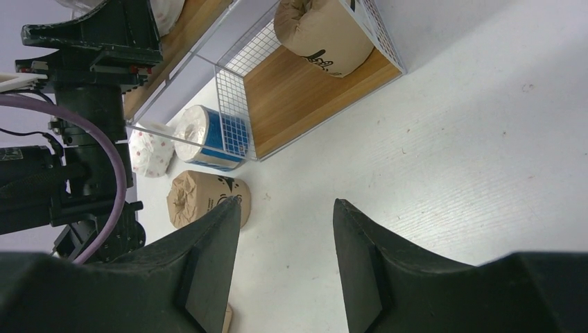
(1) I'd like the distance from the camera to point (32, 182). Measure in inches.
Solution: 9.9 in.
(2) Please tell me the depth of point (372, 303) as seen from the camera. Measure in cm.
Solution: 7.9 cm.
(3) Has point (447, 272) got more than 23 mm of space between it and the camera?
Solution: Yes.
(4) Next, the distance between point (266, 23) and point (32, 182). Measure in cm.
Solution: 51.0 cm.
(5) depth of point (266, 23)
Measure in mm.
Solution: 621 mm.
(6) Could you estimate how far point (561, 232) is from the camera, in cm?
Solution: 28.3 cm.
